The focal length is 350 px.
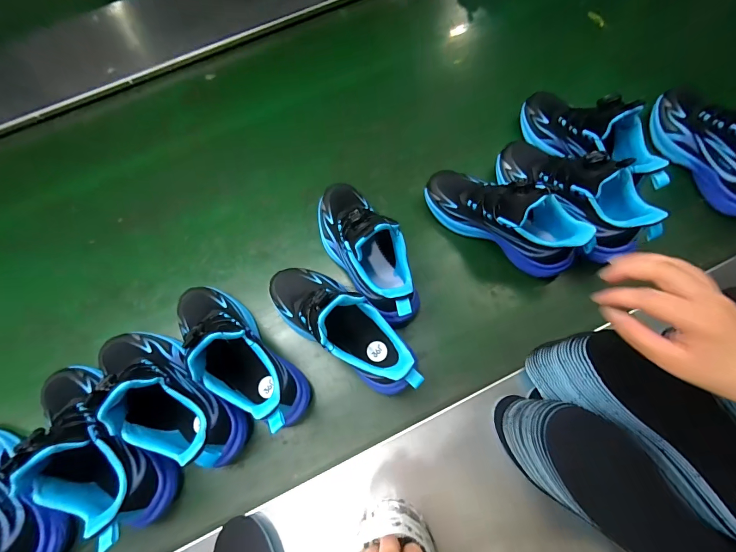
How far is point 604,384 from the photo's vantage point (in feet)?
1.13

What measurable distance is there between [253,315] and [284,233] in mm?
142

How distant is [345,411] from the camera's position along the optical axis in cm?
48.2

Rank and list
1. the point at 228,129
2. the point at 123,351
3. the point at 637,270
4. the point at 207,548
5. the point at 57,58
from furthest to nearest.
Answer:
1. the point at 57,58
2. the point at 228,129
3. the point at 123,351
4. the point at 207,548
5. the point at 637,270

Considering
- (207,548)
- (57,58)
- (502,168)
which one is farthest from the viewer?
(57,58)

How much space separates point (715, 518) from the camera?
323mm

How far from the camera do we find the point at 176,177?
63.2 cm

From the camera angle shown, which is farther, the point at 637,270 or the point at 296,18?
the point at 296,18

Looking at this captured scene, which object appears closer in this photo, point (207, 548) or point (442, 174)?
point (207, 548)

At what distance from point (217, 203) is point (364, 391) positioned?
392mm

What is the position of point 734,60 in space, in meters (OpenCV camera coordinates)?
(0.944, -0.554, 0.914)

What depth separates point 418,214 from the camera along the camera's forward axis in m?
0.59

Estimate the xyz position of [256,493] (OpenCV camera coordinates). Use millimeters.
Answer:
(-144, 281, 459)

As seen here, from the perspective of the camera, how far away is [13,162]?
671 mm

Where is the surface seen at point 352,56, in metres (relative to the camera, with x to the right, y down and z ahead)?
(-0.034, -0.496, 0.802)

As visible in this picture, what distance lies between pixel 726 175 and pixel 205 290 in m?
0.79

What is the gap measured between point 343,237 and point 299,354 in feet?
0.59

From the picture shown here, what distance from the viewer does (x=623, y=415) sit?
347 millimetres

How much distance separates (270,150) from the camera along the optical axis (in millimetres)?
628

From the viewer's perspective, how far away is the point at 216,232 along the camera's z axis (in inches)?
22.91

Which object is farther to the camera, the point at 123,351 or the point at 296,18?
the point at 296,18

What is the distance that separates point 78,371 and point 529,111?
0.79 meters

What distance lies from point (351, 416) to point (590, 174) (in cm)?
45.3
